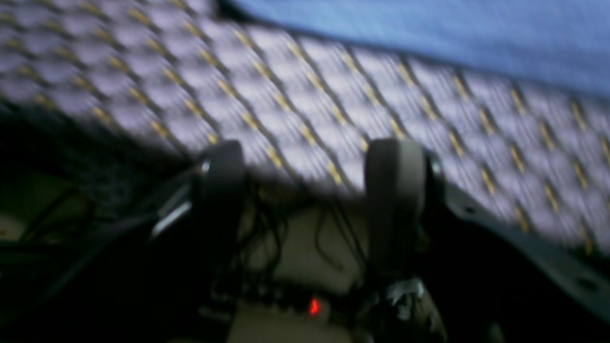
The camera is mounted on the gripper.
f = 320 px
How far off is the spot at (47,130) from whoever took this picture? 22.0 cm
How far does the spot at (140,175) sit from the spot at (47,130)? 7.0 cm
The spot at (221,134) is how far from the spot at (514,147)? 19.3 cm
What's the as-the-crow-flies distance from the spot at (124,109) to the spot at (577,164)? 30.2 cm
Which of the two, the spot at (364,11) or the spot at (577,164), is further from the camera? The spot at (364,11)
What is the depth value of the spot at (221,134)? 21.1 cm
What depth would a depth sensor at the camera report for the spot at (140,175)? 22.4 cm
